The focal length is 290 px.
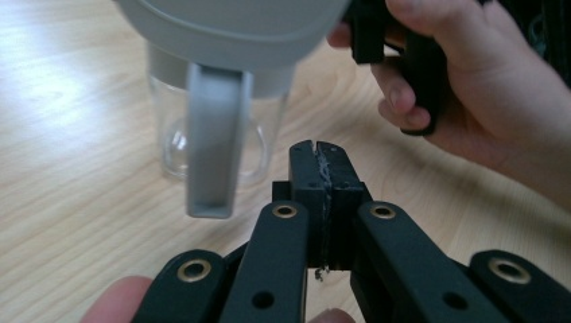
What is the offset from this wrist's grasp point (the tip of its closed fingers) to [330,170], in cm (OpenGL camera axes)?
(0.4, -0.1, 1.9)

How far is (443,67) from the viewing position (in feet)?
0.611

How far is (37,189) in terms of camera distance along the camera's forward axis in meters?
0.156

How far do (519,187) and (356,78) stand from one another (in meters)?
0.186

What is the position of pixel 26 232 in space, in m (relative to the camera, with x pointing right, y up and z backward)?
(-0.125, -0.034, -0.140)

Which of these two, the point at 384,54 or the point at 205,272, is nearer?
the point at 205,272

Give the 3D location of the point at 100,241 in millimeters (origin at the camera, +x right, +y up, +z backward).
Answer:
(-92, -40, -144)

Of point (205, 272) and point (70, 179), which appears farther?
point (70, 179)

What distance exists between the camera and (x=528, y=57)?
6.04 inches

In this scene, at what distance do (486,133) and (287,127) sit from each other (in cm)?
14.0

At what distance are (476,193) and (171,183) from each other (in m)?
0.231

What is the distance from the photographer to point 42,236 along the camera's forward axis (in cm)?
14.0

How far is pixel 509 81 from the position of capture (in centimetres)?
15.5

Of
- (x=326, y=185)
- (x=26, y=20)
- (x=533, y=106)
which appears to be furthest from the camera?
(x=26, y=20)

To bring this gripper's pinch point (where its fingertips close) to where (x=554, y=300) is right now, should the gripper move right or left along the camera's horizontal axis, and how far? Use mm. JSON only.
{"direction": "right", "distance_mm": 37}

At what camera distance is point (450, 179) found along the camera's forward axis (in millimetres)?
239

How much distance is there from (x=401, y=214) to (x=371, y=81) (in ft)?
0.939

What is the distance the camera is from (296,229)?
6.9 cm

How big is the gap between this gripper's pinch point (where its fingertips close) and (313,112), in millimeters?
159

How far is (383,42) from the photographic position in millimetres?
188

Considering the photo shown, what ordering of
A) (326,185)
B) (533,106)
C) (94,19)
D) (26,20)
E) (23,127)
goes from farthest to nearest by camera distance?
1. (94,19)
2. (26,20)
3. (23,127)
4. (533,106)
5. (326,185)

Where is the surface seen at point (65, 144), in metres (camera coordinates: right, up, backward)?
(-0.136, 0.011, -0.179)

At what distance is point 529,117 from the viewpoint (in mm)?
162

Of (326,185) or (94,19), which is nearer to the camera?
(326,185)

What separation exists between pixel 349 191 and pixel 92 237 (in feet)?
0.438

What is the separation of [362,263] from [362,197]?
0.018 m

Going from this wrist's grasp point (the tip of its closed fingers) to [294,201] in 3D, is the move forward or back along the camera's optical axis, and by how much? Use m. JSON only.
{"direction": "back", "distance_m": 0.026}
